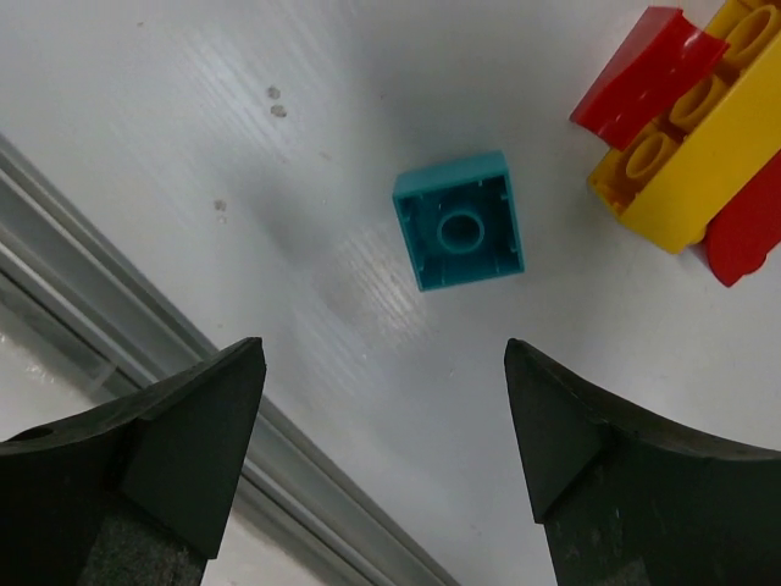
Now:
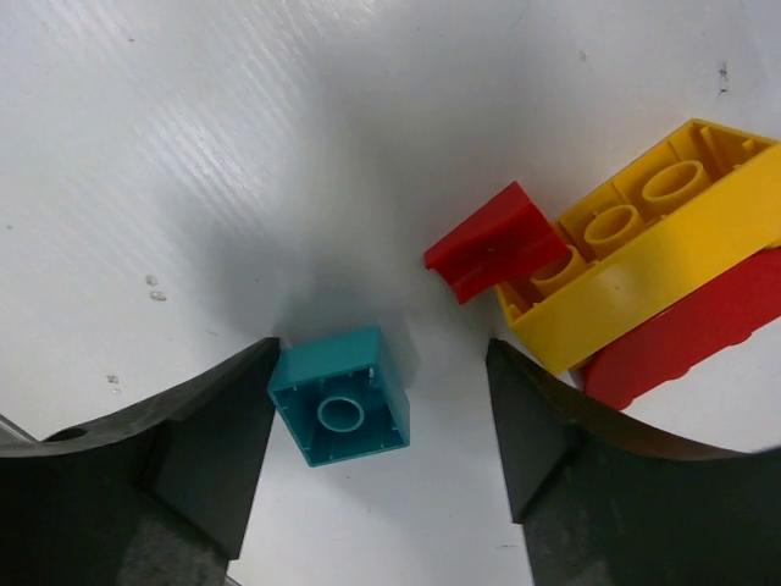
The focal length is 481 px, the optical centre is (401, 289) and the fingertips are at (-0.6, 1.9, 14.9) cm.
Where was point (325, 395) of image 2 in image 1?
[447, 210]
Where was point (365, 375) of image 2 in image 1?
[496, 185]
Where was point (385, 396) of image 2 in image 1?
[511, 211]
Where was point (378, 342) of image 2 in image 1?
[505, 165]
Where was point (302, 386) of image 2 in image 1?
[428, 194]
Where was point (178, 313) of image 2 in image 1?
[297, 131]
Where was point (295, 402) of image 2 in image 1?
[414, 217]
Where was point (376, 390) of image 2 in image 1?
[504, 203]
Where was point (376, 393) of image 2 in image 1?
[500, 211]
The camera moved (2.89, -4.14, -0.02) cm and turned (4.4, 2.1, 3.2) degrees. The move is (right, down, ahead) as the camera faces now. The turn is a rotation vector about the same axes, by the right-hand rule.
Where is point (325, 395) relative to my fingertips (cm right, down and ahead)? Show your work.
Same point in image 1: (447, 210)
Lens distortion: small
Without the rotation = (447, 210) rotated by (-4.4, -2.1, -3.2) degrees = (426, 246)
Parallax in y = 246 - 395 = -149 px
Pixels from centre = 246 - 289 = -43 px
Depth = (focal length * move down - pixels from centre * move ahead) / parallax = (481 * (-4.14) - (-43) * (-0.02)) / (-149) = (-1991.34 - 0.86) / (-149) = -1992.2 / (-149) = 13.4 cm
Right of the camera = (x - centre x) * depth / focal length = (325 - 401) * 13.4 / 481 = -2.1 cm
Down from the camera = (y - centre y) * depth / focal length = (395 - 289) * 13.4 / 481 = 3.0 cm
From the fingertips = (right, down, depth) - fingertips = (-2.1, 3.0, 13.4) - (-0.6, 1.9, 14.9) = (-1.5, 1.1, -1.5) cm
Between the fingers? yes
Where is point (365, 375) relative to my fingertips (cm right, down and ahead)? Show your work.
Same point in image 1: (496, 185)
Lens distortion: small
Without the rotation = (496, 185) rotated by (-4.4, -2.1, -3.2) degrees = (472, 219)
Parallax in y = 219 - 375 = -156 px
Pixels from centre = 219 - 289 = -70 px
Depth = (focal length * move down - pixels from centre * move ahead) / parallax = (481 * (-4.14) - (-70) * (-0.02)) / (-156) = (-1991.34 - 1.4) / (-156) = -1992.74 / (-156) = 12.8 cm
Right of the camera = (x - centre x) * depth / focal length = (365 - 401) * 12.8 / 481 = -1.0 cm
Down from the camera = (y - centre y) * depth / focal length = (375 - 289) * 12.8 / 481 = 2.3 cm
From the fingertips = (right, down, depth) - fingertips = (-1.0, 2.3, 12.8) - (-0.6, 1.9, 14.9) = (-0.4, 0.4, -2.1) cm
Between the fingers? maybe
